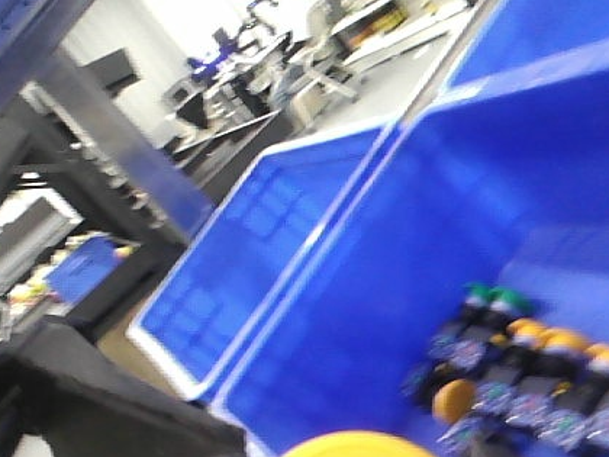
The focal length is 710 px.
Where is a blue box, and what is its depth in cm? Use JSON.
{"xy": [193, 328], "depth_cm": 98.1}
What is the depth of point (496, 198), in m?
0.65
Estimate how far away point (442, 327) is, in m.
0.64
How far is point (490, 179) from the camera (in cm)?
64.0
